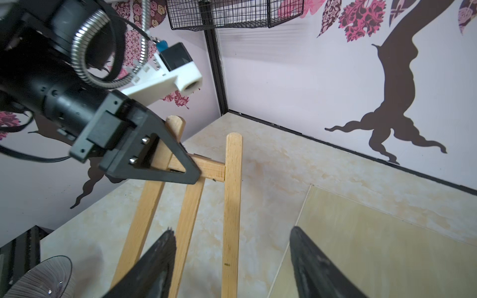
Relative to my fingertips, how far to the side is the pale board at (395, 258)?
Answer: My estimate is 28.1 centimetres right.
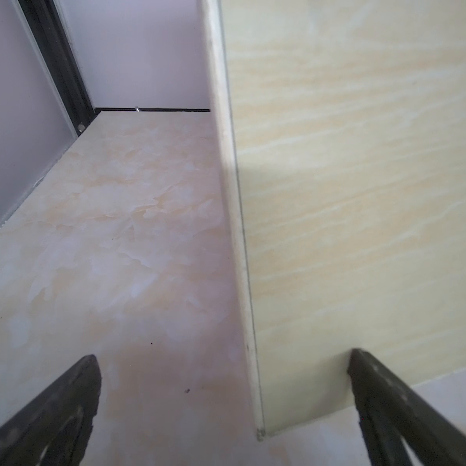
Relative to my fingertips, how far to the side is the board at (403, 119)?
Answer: My estimate is 4.7 centimetres right.
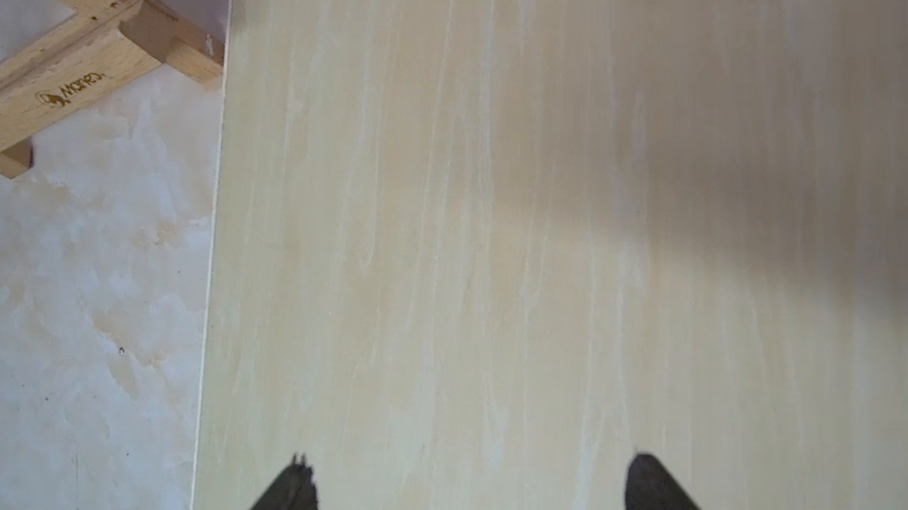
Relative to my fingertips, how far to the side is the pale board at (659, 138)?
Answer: My estimate is 6.1 centimetres right.
